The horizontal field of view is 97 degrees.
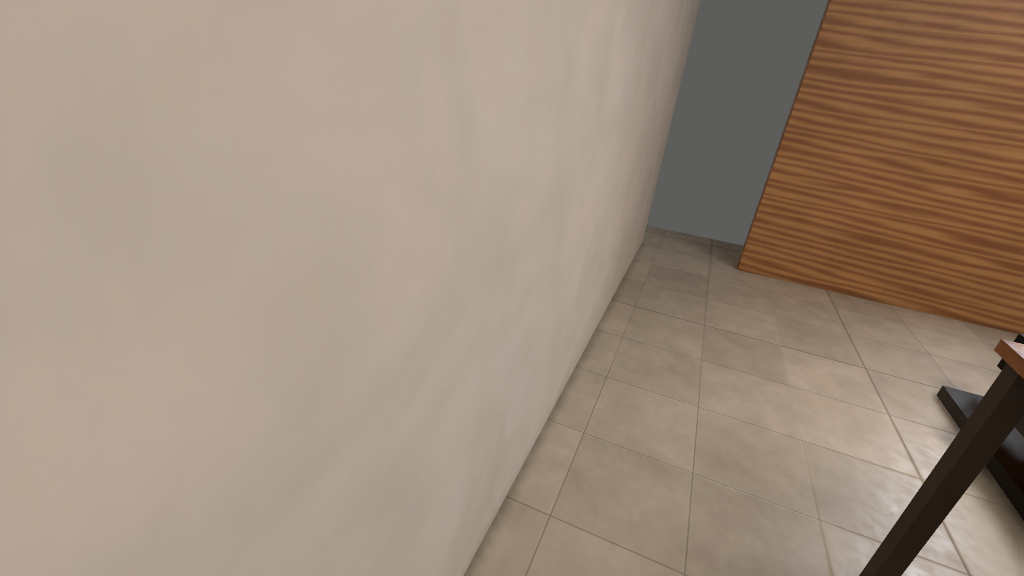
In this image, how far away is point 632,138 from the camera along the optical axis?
194.9 cm

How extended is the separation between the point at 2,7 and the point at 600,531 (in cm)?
153.6

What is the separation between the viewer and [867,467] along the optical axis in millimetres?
1736

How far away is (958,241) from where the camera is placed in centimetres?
291.3

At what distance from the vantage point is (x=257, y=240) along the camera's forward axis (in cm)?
35.7

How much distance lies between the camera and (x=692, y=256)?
3.67 metres

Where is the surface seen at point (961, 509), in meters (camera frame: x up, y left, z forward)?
(-0.773, -1.570, 1.598)

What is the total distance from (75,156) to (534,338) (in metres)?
1.08

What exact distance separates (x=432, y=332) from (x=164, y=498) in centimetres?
37.7

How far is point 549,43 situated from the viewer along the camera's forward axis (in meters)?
0.81

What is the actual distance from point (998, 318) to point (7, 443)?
14.411ft

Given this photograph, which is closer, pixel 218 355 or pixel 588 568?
pixel 218 355

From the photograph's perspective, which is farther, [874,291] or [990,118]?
[874,291]

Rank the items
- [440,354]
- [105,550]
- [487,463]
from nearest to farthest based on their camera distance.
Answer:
[105,550] < [440,354] < [487,463]

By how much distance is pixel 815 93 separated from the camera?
9.582 ft

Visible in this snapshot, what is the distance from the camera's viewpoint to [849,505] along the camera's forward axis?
156.3cm

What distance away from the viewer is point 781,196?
320.5cm

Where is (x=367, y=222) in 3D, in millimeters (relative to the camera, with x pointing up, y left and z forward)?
(68, 150, 475)

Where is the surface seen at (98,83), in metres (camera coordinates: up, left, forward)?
(0.108, 0.218, 0.242)

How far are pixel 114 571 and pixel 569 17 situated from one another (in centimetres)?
97.8

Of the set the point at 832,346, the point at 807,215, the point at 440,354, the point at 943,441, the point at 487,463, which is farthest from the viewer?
the point at 807,215

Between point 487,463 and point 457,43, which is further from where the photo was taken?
point 487,463

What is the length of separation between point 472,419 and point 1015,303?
3.83 m
